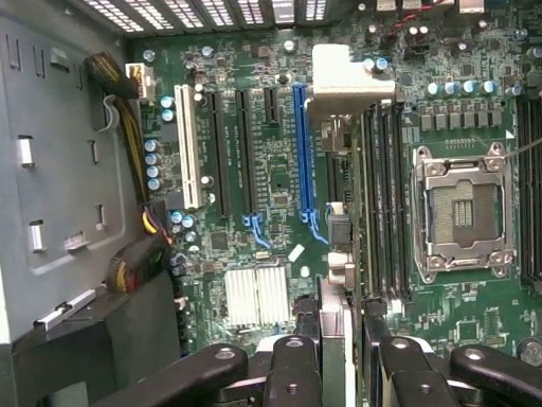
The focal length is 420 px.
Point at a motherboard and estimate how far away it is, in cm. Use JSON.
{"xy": [462, 228], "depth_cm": 30.9}
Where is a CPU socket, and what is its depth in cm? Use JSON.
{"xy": [462, 198], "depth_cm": 30.8}
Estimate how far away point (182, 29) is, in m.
0.284
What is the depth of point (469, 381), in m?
0.102
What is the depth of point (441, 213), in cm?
30.8
